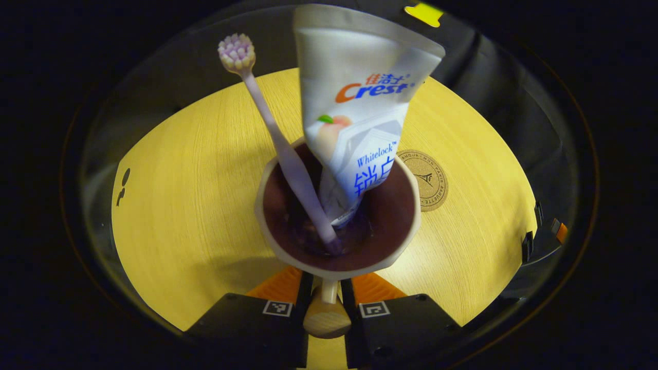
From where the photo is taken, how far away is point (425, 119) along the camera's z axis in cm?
23.2

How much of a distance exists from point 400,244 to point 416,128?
0.233 meters

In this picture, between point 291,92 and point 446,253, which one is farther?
point 291,92

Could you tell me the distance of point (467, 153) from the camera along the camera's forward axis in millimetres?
212

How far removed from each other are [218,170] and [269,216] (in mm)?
159

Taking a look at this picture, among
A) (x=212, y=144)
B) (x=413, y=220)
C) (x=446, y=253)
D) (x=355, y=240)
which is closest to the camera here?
(x=413, y=220)

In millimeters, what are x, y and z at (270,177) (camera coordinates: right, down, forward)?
(-28, -7, 74)

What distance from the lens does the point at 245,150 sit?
186 millimetres

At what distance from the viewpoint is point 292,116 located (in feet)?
0.697

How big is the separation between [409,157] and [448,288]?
20.9 centimetres

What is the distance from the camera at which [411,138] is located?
0.686 feet

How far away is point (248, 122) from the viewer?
20.5 cm

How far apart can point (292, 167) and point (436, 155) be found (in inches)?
8.72

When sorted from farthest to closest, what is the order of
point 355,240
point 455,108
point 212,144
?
point 455,108
point 212,144
point 355,240

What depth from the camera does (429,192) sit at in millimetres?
179

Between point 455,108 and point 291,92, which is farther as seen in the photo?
point 455,108

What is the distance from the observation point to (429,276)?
0.141 meters

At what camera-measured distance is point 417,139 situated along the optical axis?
0.689ft

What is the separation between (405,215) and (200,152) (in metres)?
0.262

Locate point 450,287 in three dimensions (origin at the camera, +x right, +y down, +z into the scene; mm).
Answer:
(158, 144, 133)

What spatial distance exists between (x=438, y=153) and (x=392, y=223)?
0.193m

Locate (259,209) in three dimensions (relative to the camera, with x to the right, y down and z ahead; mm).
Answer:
(-30, 9, 65)

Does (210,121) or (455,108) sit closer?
(210,121)
